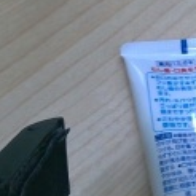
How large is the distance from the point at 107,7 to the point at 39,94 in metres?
0.058

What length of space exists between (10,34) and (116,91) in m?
0.062

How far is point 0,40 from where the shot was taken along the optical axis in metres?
0.185

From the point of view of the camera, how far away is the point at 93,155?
164mm

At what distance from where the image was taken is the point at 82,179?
6.36 inches

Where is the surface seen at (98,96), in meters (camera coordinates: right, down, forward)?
(0.001, -0.001, 0.173)

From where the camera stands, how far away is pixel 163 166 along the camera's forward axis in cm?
13.9

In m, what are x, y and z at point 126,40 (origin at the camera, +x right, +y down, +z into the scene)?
(0.015, -0.029, 0.180)

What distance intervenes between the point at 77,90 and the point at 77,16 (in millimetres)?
40

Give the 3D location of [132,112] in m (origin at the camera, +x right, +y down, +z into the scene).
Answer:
(0.018, 0.007, 0.169)

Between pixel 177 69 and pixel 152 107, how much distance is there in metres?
0.027

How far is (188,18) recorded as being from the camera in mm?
181

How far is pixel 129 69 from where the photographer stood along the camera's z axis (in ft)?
0.548

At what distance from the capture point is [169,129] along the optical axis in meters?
0.145

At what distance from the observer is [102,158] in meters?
0.164

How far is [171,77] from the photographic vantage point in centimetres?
16.3

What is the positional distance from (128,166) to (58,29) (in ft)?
0.259

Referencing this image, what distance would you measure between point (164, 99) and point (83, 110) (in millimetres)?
41
